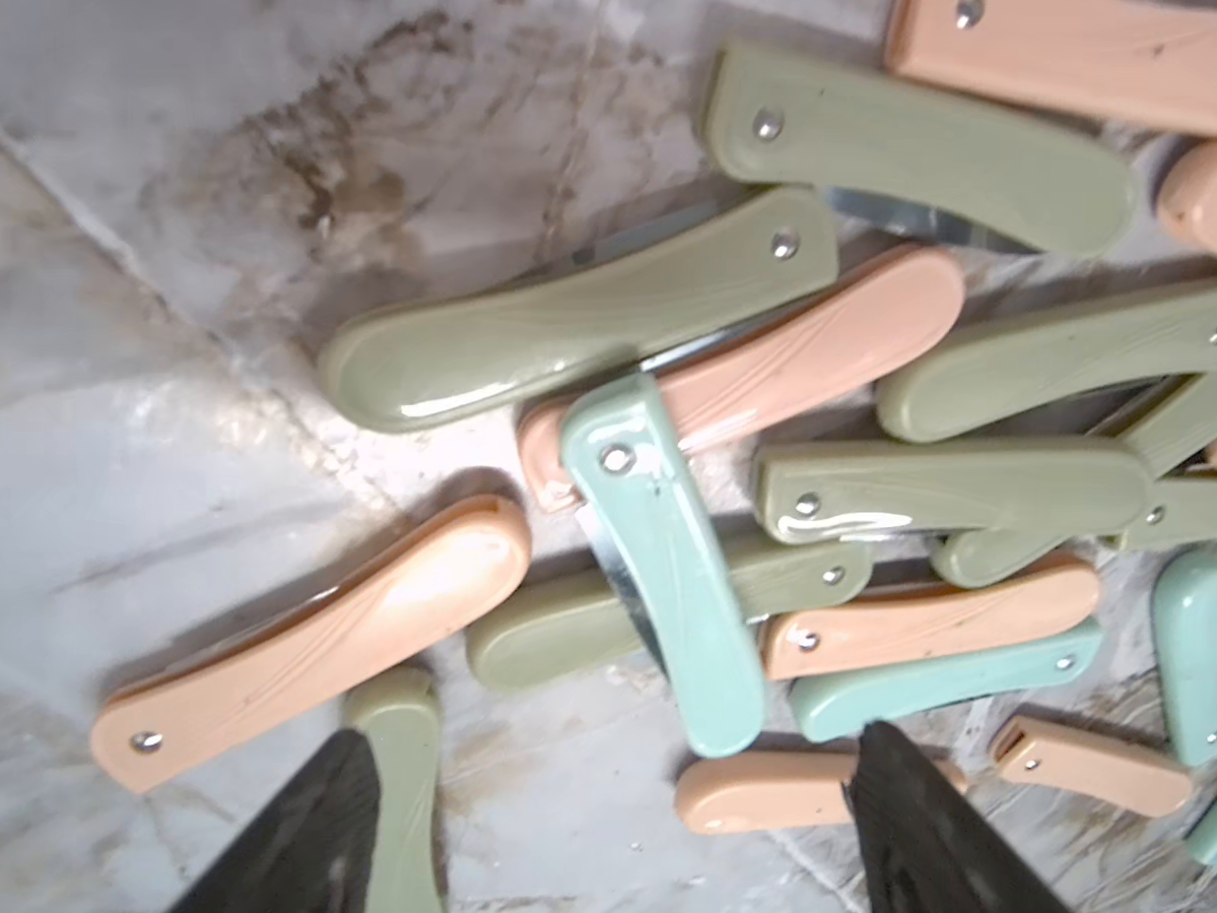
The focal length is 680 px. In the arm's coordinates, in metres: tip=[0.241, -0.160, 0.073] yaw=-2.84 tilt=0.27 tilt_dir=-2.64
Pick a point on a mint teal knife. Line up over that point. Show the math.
Mint teal knife: at (652, 536)
Spot straight below the gripper: (544, 507)
Gap right in the picture ≈ 0.018 m
Gap up in the picture ≈ 0.002 m
Picture right, in the arm's axes = (cos(yaw), sin(yaw)) = (cos(-2.84), sin(-2.84)) = (-0.955, -0.297)
Picture up, in the arm's axes = (-sin(yaw), cos(yaw)) = (0.297, -0.955)
Move = gap right × picture right + gap up × picture up = 0.018 × (-0.955, -0.297) + 0.002 × (0.297, -0.955) = (-0.017, -0.007) m
Target = tip + move = (0.241, -0.160) + (-0.017, -0.007) = (0.224, -0.167) m
Length of the move = √((-0.017)² + (-0.007)²) = 0.018 m
Lined up to begin with (within 0.02 m)? 0.018 < 0.02, so yes
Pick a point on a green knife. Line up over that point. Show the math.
Green knife: at (428, 363)
Spot straight below the gripper: (544, 507)
Gap right in the picture ≈ -0.021 m
Gap up in the picture ≈ 0.037 m
Picture right, in the arm's axes = (cos(yaw), sin(yaw)) = (cos(-2.84), sin(-2.84)) = (-0.955, -0.297)
Picture up, in the arm's axes = (-sin(yaw), cos(yaw)) = (0.297, -0.955)
Move = gap right × picture right + gap up × picture up = -0.021 × (-0.955, -0.297) + 0.037 × (0.297, -0.955) = (0.031, -0.029) m
Target = tip + move = (0.241, -0.160) + (0.031, -0.029) = (0.272, -0.189) m
Length of the move = √(0.031² + (-0.029)²) = 0.042 m
Lined up to begin with (within 0.02 m)? 0.042 ≥ 0.02, so no
